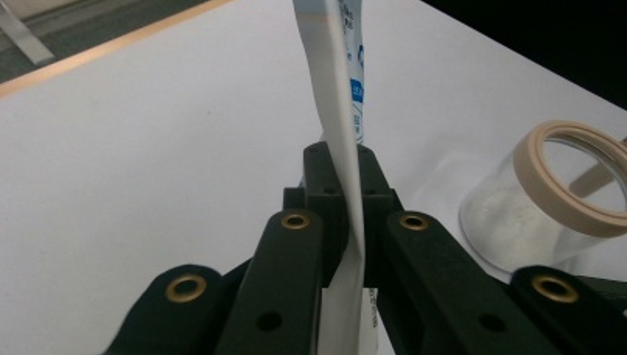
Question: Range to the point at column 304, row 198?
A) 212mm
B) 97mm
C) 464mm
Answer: B)

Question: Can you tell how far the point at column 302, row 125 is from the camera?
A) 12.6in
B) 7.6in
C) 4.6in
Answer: A)

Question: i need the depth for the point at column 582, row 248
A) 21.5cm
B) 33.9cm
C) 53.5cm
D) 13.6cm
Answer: A)

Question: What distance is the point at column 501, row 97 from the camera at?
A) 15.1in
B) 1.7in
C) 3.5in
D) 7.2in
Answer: A)

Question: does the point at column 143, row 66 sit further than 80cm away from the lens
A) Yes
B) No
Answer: B)

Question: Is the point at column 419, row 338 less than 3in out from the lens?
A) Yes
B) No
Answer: A)

